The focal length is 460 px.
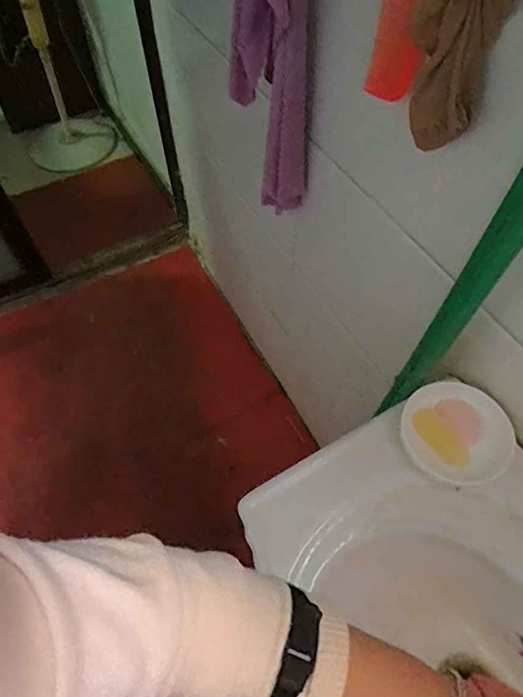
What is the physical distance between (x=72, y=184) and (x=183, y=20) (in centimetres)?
87.6

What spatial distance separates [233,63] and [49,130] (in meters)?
1.57

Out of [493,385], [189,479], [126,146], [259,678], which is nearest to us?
[259,678]

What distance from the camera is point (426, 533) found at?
55.8cm

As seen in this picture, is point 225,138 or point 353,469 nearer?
point 353,469

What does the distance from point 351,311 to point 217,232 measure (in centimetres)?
87.7

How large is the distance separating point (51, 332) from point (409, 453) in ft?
4.70

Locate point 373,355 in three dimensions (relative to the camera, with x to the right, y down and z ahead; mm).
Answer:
(262, 15, 1105)

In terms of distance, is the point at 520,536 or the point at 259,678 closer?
the point at 259,678

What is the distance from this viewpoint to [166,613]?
26.1 centimetres

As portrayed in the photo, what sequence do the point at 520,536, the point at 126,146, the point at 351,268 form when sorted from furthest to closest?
1. the point at 126,146
2. the point at 351,268
3. the point at 520,536

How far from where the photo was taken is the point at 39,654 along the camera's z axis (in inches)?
7.80

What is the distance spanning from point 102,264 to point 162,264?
0.26 m

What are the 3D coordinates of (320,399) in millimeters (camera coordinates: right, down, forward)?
(160, 137, 1283)

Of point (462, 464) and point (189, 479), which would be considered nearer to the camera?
point (462, 464)

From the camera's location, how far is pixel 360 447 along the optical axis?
588mm

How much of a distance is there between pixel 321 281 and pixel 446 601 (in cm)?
67.4

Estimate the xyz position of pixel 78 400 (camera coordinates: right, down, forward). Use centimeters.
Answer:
(-64.4, 18.3, 160.7)

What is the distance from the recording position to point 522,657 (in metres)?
0.56

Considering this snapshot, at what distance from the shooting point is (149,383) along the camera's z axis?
157.8cm

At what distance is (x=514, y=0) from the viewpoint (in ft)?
1.20

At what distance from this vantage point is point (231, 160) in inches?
60.53

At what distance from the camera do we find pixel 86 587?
0.764 feet
